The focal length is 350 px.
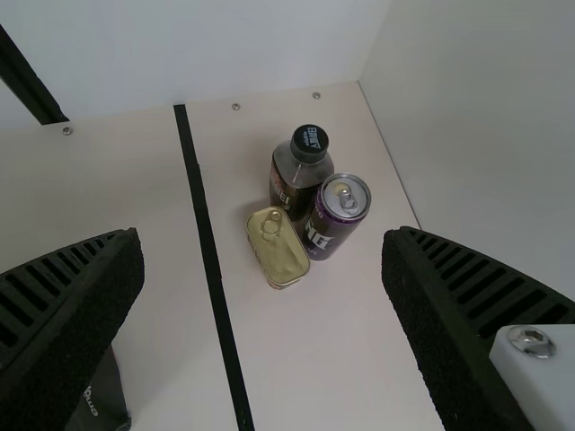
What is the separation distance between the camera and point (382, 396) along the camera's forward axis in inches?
17.18

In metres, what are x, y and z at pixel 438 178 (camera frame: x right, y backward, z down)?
(0.205, -0.479, -0.050)

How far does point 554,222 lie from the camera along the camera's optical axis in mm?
333

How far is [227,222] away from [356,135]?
259 millimetres

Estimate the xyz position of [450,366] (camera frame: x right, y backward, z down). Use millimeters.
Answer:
(33, -70, 30)

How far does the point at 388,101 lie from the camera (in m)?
0.55

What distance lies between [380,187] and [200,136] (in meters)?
0.29

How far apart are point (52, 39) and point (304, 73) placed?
1.140 feet

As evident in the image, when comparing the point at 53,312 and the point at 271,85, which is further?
the point at 271,85

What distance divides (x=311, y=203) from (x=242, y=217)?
0.368 ft

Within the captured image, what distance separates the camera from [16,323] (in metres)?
0.07

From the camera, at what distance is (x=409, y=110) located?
20.07 inches

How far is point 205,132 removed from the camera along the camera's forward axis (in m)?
0.55

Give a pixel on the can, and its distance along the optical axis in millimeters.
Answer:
(338, 217), 363 millimeters

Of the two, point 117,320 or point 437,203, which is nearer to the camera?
point 117,320

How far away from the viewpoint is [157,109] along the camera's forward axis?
0.56 m

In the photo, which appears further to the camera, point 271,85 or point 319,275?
point 271,85

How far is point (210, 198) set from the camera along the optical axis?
0.51m
